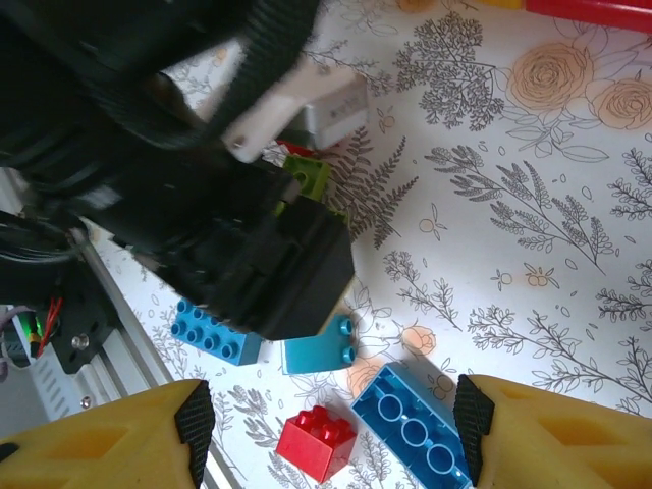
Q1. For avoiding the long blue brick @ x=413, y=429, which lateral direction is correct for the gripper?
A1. Left

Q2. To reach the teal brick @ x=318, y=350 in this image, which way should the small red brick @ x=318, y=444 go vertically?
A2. Up

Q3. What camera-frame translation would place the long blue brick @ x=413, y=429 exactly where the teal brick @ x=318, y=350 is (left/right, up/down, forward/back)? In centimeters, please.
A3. 4.8 cm to the left; 3.3 cm up; 2.4 cm forward

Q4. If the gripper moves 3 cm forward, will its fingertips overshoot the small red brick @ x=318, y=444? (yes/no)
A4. No

